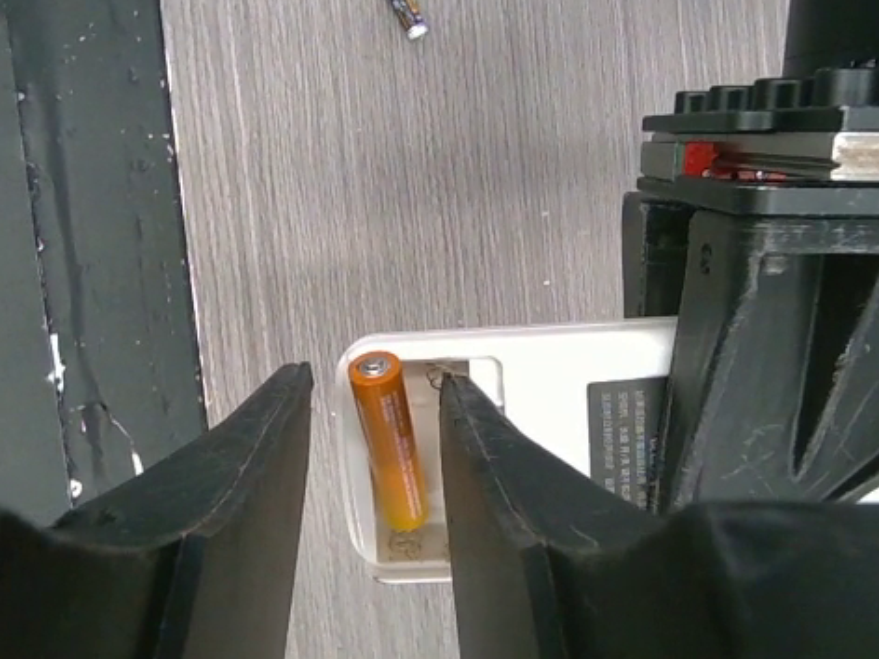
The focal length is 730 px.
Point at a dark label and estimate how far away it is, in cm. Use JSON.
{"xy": [626, 406], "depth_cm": 14.4}
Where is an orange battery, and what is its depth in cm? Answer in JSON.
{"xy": [377, 382], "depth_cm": 13.7}
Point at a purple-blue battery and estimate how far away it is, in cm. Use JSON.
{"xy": [403, 0], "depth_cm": 33.0}
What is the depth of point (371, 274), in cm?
34.4
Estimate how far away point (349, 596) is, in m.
0.35
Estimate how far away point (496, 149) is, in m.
0.35
